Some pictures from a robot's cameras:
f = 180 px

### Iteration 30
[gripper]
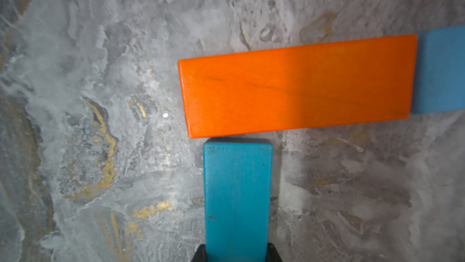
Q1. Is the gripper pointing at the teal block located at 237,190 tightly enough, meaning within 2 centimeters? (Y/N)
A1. N

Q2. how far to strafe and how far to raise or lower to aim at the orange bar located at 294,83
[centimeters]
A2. 2.1 right, 8.0 up


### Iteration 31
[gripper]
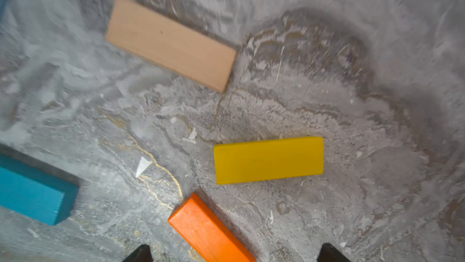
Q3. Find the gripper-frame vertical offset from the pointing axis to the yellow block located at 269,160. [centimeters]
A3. 1.9 up

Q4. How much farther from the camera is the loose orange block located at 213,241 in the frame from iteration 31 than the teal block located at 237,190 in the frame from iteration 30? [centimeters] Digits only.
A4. 7.4


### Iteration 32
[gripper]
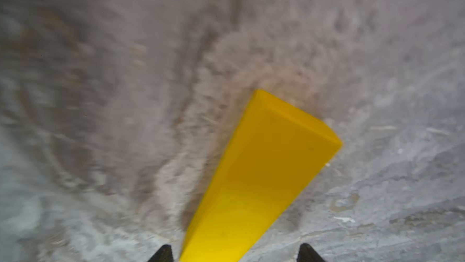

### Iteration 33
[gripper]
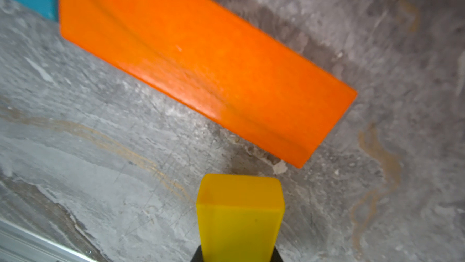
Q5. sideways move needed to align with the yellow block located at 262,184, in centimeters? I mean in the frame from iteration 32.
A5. 0.9 right

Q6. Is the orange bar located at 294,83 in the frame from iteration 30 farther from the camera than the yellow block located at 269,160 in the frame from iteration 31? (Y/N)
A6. N

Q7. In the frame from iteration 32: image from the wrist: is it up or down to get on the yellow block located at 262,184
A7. up

